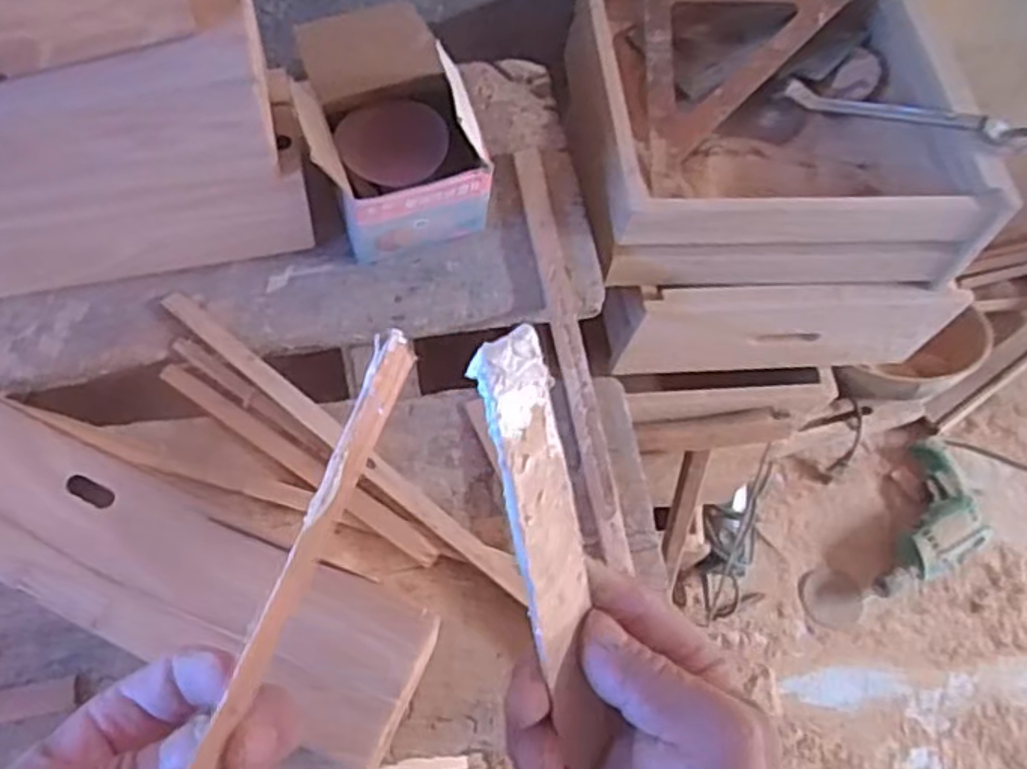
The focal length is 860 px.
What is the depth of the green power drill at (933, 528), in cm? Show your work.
Endpoints: (927, 438), (888, 597)
True span ≈ 26.6 cm
Apparent span = √((927 − 888)² + (597 − 438)²) = 164 px
Depth = focal length × true span / apparent span = 860 × 26.6 / 164 = 139.5 cm
